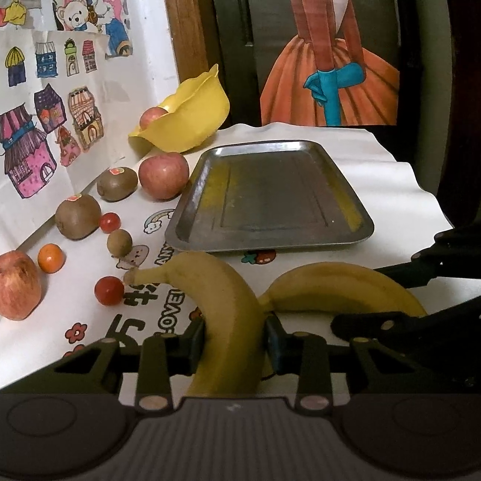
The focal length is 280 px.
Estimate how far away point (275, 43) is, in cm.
67.4
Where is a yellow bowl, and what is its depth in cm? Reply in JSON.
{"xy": [197, 109], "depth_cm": 41.6}
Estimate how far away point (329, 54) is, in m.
0.706
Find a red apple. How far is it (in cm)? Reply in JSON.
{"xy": [12, 281], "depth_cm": 18.3}
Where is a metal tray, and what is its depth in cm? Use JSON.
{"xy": [278, 194], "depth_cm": 32.8}
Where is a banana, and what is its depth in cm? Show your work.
Location: (337, 288)
Endpoints: (342, 313), (344, 262)
Size in pixels = √((344 − 342)² + (313 − 262)²) = 51 px
Real size ≈ 3.3 cm
Distance from the camera = focal length × real size / size in pixels = 280 × 3.3 / 51 = 18.1 cm
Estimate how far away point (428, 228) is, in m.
0.245
